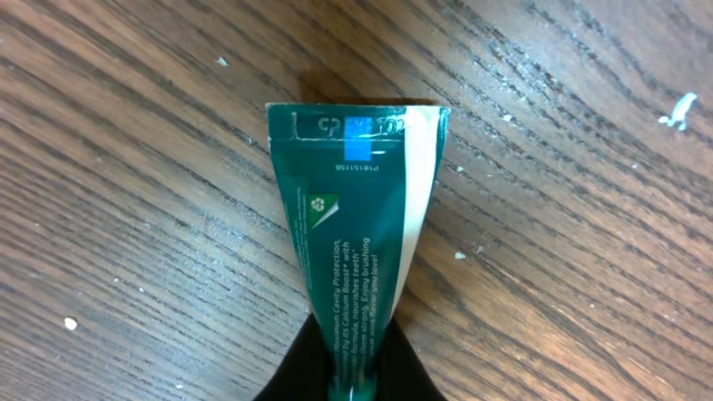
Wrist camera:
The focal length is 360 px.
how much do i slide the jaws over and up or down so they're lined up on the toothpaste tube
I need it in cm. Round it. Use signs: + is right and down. [+0, -5]
